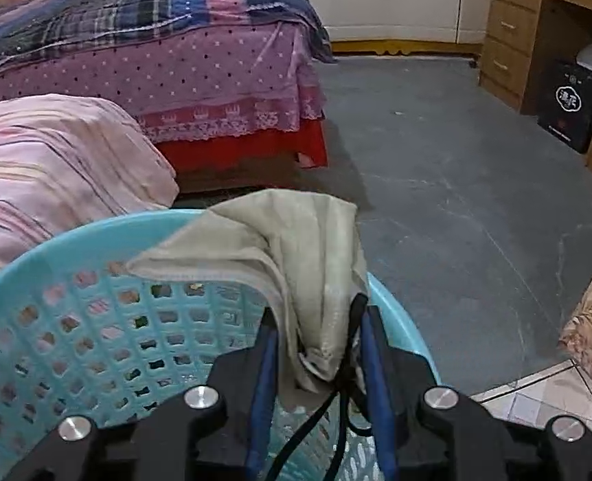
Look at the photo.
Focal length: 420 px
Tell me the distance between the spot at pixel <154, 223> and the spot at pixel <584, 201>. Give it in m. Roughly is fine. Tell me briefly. Close to 1.32 m.
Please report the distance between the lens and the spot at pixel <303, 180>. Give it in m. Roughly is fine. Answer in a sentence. It's about 1.22 m away.
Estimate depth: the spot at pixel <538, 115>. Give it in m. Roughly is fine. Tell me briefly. Approximately 1.59 m.
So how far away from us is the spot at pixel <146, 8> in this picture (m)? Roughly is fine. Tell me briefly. Approximately 0.85 m.
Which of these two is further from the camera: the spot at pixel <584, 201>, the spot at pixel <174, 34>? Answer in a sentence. I think the spot at pixel <584, 201>.
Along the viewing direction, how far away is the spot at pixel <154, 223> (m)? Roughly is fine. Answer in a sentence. It's about 0.25 m away.
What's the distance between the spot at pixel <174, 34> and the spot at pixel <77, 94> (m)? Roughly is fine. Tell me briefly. Looks like 0.27 m.
